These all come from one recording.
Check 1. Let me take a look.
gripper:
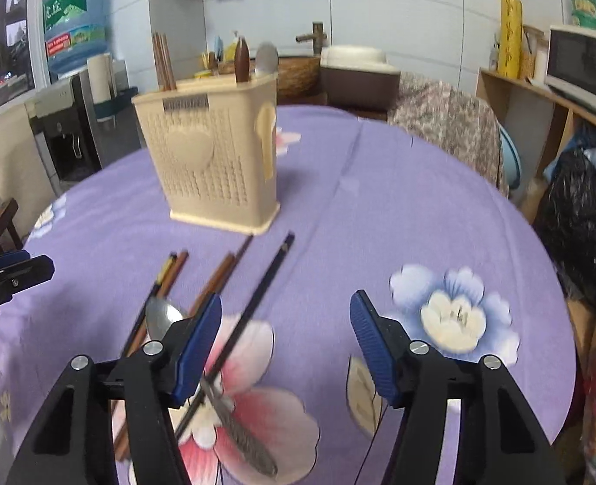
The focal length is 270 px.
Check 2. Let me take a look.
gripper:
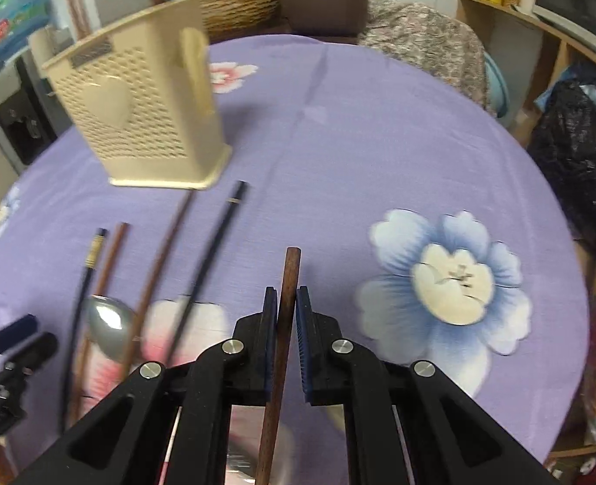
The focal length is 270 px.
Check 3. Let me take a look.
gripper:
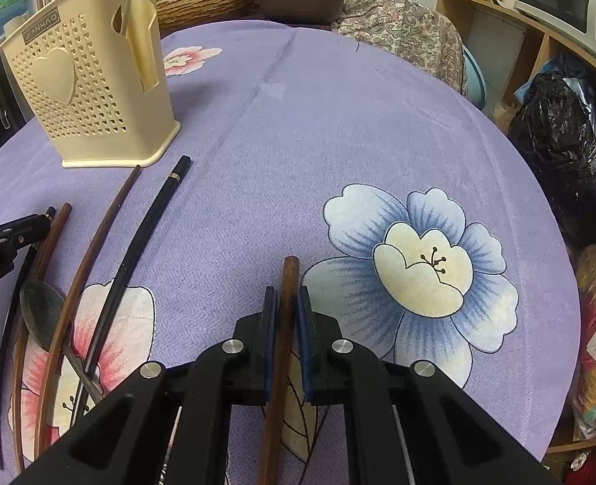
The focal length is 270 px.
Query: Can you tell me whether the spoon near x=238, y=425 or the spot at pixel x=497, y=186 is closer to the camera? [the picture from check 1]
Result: spoon near x=238, y=425
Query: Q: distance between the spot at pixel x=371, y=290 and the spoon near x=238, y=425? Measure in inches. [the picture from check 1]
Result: 6.1
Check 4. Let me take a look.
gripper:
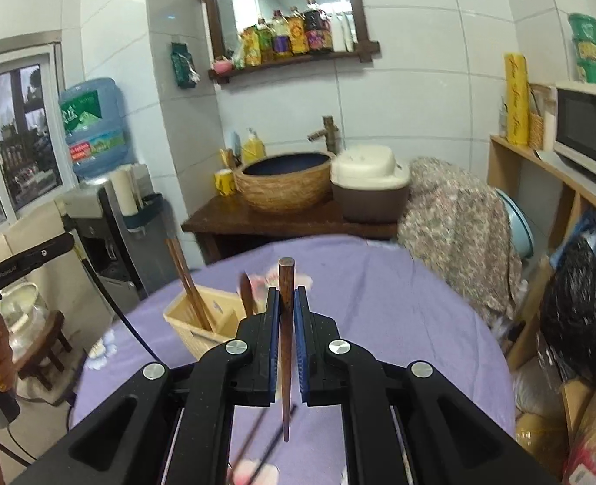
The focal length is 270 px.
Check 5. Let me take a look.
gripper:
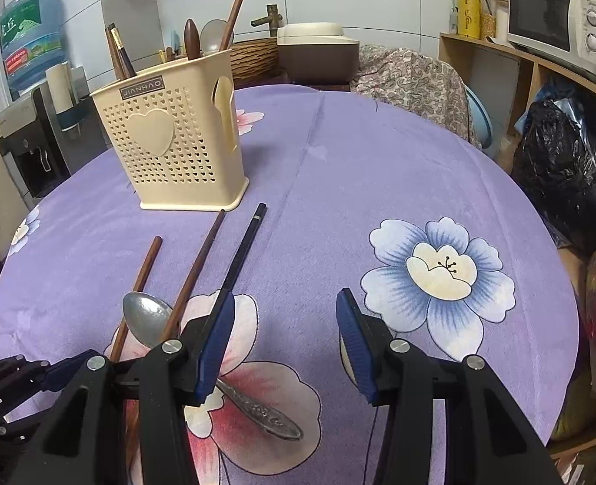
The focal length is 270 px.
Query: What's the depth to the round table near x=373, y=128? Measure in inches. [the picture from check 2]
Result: 10.1
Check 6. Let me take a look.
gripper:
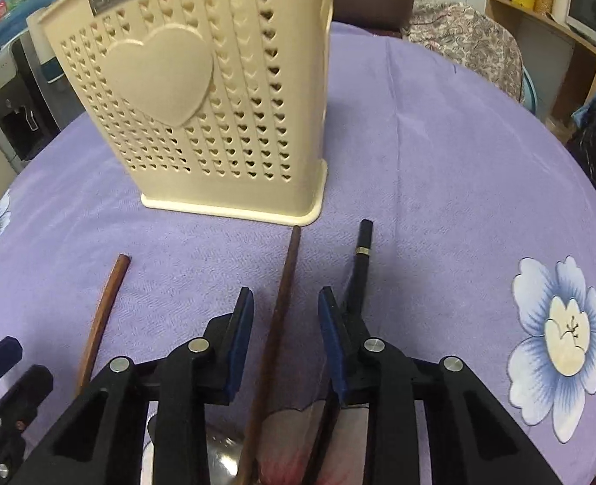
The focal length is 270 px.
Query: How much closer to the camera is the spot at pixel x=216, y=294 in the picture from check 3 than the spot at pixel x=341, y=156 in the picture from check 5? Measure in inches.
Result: 7.9
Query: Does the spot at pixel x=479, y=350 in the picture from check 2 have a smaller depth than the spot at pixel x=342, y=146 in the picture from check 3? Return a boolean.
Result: true
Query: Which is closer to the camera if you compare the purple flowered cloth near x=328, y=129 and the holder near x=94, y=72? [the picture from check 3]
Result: holder
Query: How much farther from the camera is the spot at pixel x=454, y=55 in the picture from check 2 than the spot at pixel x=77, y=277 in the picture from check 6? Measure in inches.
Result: 13.9
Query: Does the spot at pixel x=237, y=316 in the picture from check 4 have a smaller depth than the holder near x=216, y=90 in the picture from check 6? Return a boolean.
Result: false
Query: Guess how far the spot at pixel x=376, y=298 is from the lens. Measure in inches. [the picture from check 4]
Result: 19.8
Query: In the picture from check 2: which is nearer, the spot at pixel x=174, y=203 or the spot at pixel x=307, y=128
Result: spot at pixel x=174, y=203
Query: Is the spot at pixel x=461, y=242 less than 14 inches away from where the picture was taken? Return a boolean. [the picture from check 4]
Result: false
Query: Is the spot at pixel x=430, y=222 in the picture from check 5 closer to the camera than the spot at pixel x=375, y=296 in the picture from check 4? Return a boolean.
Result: true
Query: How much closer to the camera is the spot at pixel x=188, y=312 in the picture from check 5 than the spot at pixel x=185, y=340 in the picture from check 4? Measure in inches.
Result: 5.6
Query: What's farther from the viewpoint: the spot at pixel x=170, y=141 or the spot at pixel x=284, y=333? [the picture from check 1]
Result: spot at pixel x=170, y=141
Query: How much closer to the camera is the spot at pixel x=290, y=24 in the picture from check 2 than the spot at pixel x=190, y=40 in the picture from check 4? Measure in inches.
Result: 13.5
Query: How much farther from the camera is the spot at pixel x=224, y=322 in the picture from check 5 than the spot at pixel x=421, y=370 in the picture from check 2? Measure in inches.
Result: 1.6
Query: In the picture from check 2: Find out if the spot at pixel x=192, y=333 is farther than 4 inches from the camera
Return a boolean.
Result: true
